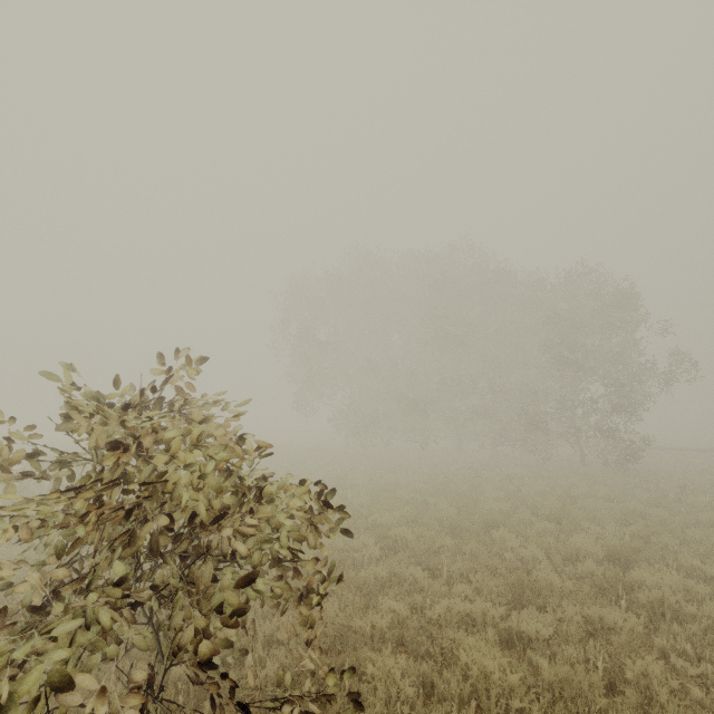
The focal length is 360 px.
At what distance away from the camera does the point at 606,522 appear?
34.0 ft

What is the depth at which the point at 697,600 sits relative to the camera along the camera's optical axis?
6.46 metres

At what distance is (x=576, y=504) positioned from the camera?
12156 mm

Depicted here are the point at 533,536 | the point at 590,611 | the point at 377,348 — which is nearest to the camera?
the point at 590,611

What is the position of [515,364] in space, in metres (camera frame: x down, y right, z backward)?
(0.50, 10.97, -24.62)

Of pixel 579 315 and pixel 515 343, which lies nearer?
pixel 579 315

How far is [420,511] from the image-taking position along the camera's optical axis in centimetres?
1098

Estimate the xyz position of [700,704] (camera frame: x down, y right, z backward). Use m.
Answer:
(4.02, 3.96, -4.12)

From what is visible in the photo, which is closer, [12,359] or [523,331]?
[523,331]

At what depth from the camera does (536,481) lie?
16109 millimetres

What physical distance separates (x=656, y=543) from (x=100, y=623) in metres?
11.2

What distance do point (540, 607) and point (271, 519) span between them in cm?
543

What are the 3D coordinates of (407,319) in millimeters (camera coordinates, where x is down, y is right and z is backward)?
(-3162, 4295, -30203)

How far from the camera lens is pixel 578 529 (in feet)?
31.2

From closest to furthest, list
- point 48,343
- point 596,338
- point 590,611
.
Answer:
1. point 590,611
2. point 596,338
3. point 48,343

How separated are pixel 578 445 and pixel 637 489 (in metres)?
7.67

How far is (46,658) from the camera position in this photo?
6.24 feet

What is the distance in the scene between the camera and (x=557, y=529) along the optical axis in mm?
9953

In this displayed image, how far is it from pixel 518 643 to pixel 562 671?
1.30 meters

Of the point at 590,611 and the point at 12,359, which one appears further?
the point at 12,359

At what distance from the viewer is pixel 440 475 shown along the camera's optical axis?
1770cm
